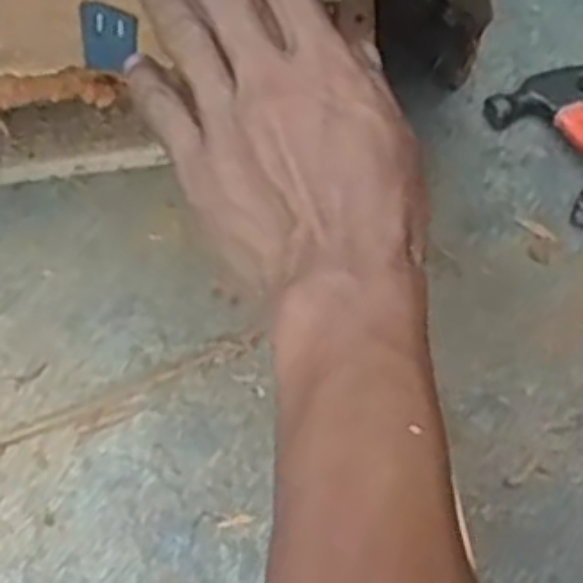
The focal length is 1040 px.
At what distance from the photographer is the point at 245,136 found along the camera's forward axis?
1.281ft

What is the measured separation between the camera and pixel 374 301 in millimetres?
357

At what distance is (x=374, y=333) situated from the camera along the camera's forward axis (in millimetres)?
344

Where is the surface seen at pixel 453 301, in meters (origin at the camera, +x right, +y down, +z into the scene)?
(0.103, 0.006, 0.655)

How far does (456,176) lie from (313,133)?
1.078 feet

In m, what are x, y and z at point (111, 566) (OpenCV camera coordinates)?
(-0.101, 0.155, 0.605)

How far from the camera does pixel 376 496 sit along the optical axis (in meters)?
0.30

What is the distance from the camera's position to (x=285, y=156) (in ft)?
1.26

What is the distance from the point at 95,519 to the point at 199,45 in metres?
0.32

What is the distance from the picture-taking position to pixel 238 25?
1.309 feet

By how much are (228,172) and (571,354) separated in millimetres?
329

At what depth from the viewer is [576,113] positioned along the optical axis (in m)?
0.68

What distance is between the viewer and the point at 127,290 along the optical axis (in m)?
0.67

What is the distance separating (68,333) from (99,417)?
0.06 m

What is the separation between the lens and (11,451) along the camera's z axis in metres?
0.63

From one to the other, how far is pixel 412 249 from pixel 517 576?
0.942 feet

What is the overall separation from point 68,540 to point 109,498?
0.106 ft

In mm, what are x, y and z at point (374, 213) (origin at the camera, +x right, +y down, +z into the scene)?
(30, -28, 377)
